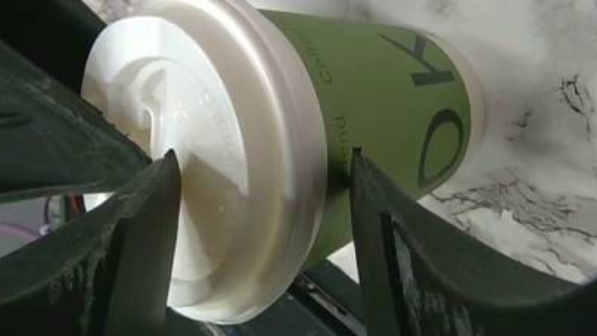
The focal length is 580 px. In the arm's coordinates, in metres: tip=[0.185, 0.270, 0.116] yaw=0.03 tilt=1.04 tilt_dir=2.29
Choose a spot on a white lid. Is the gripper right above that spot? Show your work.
White lid: at (193, 75)
Spot straight below the gripper: (264, 173)
Gap right in the image: about -0.008 m
Gap up in the image: about 0.025 m
Image right, in the arm's axes = (cos(yaw), sin(yaw)) = (cos(0.03), sin(0.03)) = (1.000, 0.030)
Image up, in the arm's axes = (-sin(yaw), cos(yaw)) = (-0.030, 1.000)
Move = gap right * image right + gap up * image up = -0.008 * (1.000, 0.030) + 0.025 * (-0.030, 1.000) = (-0.009, 0.025) m
Target = tip + move = (0.185, 0.270) + (-0.009, 0.025) = (0.176, 0.295) m
Length of the move = sqrt((-0.009)^2 + 0.025^2) = 0.027 m
Lined up (within 0.02 m)? 0.027 >= 0.02, so no
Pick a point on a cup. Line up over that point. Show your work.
Cup: at (263, 100)
Spot straight below the gripper: (264, 173)
Gap right in the image: about 0.009 m
Gap up in the image: about 0.021 m
Image right, in the arm's axes = (cos(yaw), sin(yaw)) = (cos(0.03), sin(0.03)) = (1.000, 0.030)
Image up, in the arm's axes = (-sin(yaw), cos(yaw)) = (-0.030, 1.000)
Move = gap right * image right + gap up * image up = 0.009 * (1.000, 0.030) + 0.021 * (-0.030, 1.000) = (0.008, 0.021) m
Target = tip + move = (0.185, 0.270) + (0.008, 0.021) = (0.193, 0.291) m
Length of the move = sqrt(0.008^2 + 0.021^2) = 0.022 m
Lined up before the move (within 0.02 m)? 0.022 >= 0.02, so no
